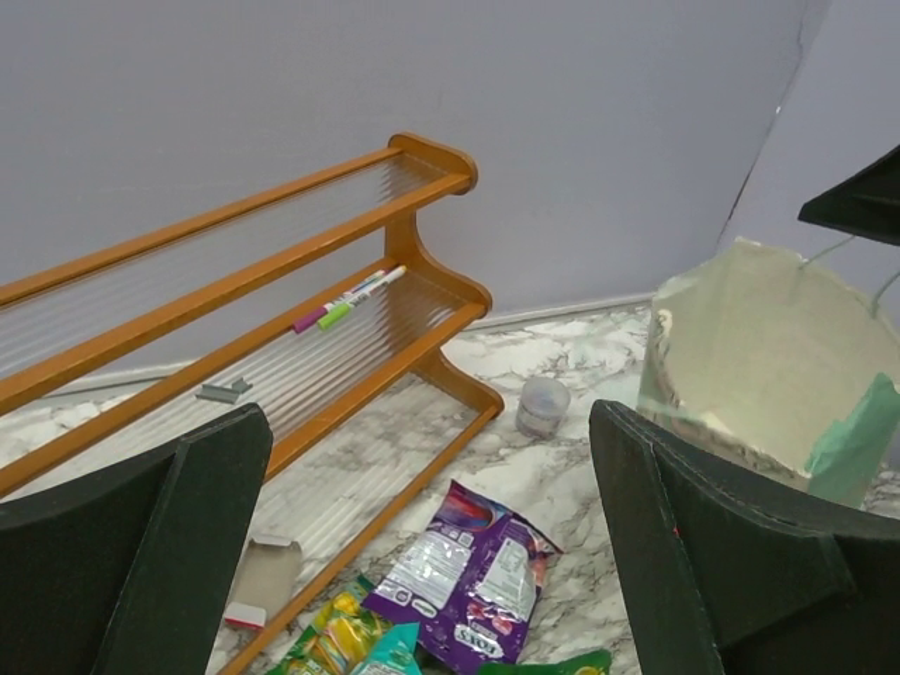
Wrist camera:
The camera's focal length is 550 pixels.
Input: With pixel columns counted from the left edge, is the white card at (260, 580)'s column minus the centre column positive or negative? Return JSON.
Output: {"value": "negative"}
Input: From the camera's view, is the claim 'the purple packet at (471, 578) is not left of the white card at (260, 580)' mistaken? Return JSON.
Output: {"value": "no"}
